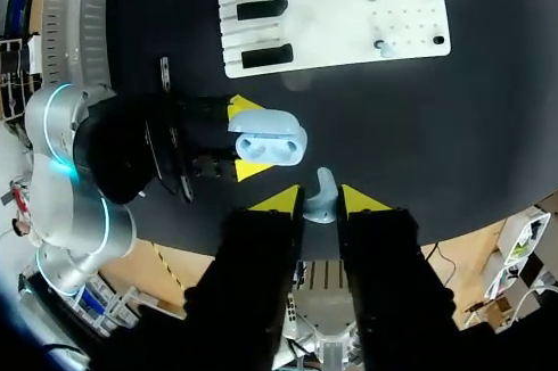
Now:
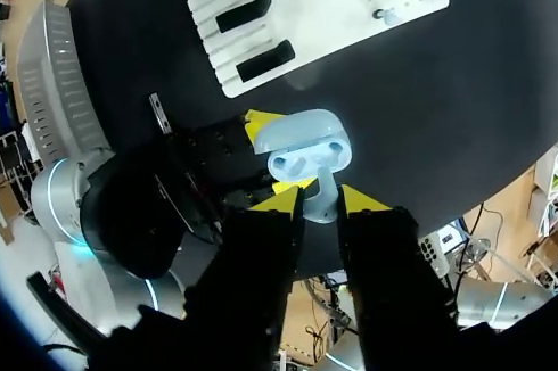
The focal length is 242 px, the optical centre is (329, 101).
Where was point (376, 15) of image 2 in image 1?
[376, 44]
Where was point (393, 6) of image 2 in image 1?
[395, 40]
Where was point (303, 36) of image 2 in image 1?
[306, 44]
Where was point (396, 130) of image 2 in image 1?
[365, 152]
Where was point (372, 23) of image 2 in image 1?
[371, 51]
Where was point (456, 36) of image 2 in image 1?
[446, 84]
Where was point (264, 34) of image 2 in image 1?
[274, 32]
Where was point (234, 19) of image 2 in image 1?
[252, 11]
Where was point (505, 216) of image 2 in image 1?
[458, 267]
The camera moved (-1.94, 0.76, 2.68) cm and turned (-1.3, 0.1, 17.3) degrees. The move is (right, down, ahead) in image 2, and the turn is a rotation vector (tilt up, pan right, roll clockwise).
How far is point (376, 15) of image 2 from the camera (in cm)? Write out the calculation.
Match in image 1: (376, 44)
Lens distortion: too large to triangulate
Depth by eye ≈ 25.0 cm
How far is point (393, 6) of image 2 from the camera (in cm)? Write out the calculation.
Match in image 1: (395, 40)
Lens distortion: too large to triangulate
Depth by eye ≈ 25.6 cm
